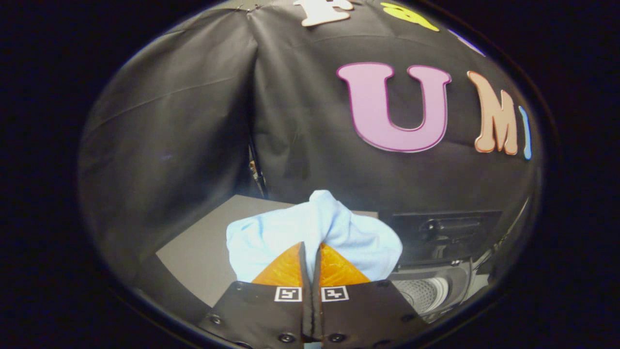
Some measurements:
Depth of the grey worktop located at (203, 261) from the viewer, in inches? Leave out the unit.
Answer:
7.6
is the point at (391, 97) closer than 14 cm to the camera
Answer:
no
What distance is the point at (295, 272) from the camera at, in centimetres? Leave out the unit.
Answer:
8.5
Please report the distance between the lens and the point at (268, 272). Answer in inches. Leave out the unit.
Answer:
3.3
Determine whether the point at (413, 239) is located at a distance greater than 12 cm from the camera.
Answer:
yes
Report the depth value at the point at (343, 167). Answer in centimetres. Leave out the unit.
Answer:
47.2
